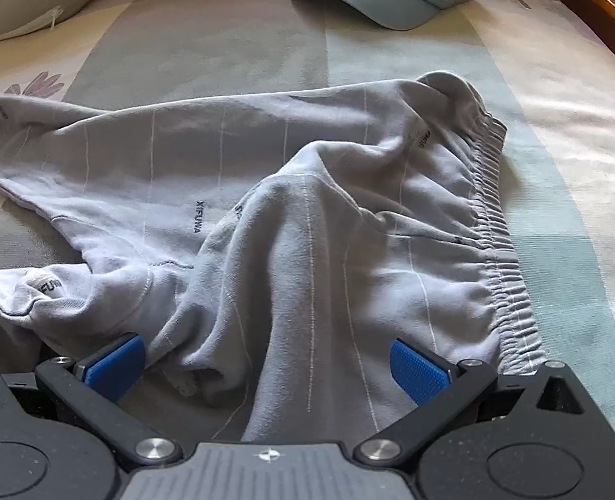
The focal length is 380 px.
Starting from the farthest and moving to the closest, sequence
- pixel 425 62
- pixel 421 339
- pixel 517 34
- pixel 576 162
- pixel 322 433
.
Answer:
pixel 517 34, pixel 425 62, pixel 576 162, pixel 421 339, pixel 322 433

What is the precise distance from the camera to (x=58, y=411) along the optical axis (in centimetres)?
6.8

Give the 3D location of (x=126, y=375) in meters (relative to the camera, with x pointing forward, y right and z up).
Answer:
(0.106, -0.056, -0.040)

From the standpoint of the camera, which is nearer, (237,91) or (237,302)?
(237,302)

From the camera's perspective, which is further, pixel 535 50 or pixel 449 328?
pixel 535 50

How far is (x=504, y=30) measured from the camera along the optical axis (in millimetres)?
359

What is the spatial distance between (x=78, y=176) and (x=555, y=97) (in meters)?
0.417

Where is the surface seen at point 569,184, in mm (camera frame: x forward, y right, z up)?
(233, 196, 48)

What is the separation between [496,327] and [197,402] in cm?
14.1

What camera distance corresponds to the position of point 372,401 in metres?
0.159

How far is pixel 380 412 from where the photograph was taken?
0.158 m

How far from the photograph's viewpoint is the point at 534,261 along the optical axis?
0.199m

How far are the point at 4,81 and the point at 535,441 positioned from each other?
0.517 meters

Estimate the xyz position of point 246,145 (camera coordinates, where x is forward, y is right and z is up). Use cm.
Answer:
(21.7, -3.5, 6.1)

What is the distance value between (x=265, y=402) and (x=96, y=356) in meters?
0.068

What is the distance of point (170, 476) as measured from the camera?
0.157 feet

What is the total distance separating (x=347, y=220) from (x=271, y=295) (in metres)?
0.051

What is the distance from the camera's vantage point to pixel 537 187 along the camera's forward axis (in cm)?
23.0

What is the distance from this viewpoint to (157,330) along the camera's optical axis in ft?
0.486

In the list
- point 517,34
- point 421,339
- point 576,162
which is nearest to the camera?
point 421,339

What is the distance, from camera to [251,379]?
15.0 centimetres

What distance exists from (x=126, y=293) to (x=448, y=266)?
0.495 feet

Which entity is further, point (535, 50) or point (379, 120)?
point (535, 50)
